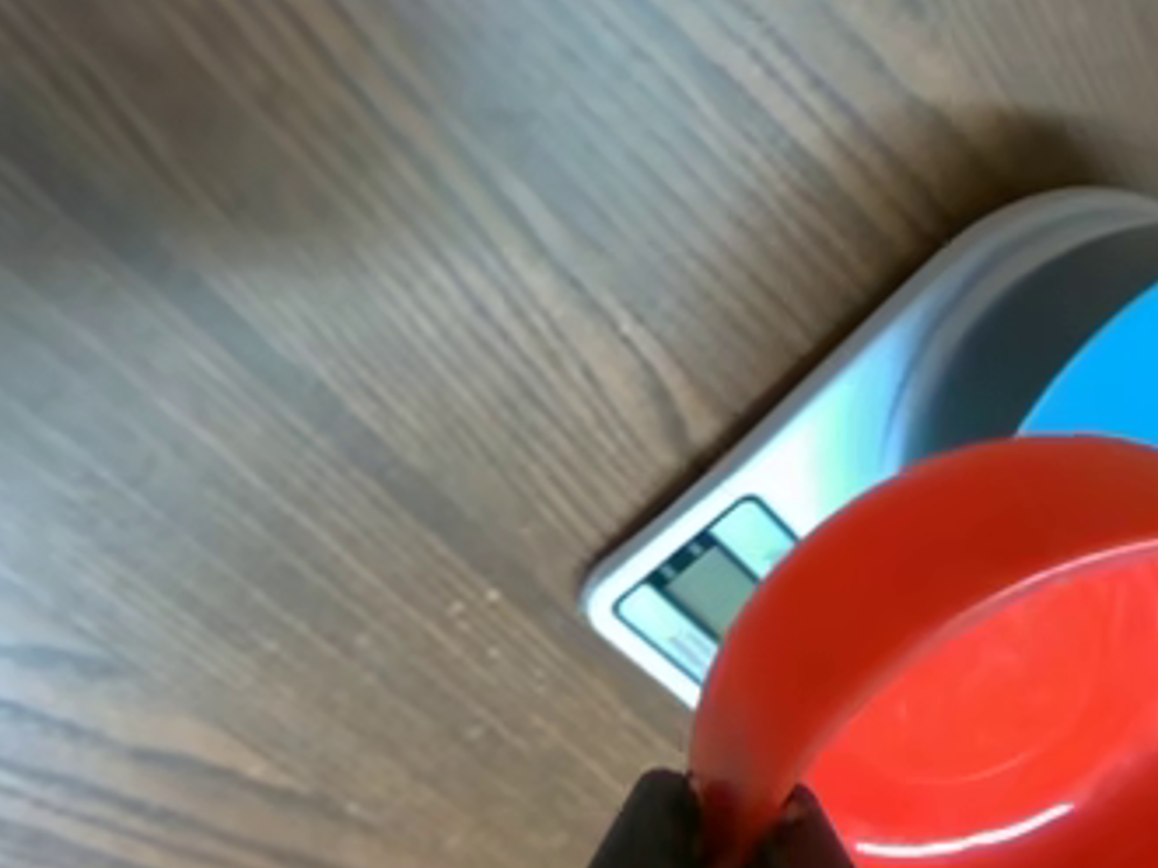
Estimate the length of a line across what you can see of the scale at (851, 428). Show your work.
Physical size ≈ 20.4 cm
Opposite edges: (626, 656), (1128, 193)
Size in the image = sqrt((1128 - 626)^2 + (656 - 193)^2) = 683 px
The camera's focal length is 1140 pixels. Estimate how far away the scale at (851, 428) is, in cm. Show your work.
Distance from the camera = focal length * physical size / size in the image = 1140 * 20.4 / 683 = 34.0 cm
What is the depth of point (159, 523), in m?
0.29
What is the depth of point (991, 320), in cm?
29.3
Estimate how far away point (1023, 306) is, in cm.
28.6
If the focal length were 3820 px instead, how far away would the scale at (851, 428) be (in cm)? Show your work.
Distance from the camera = focal length * physical size / size in the image = 3820 * 20.4 / 683 = 114.1 cm
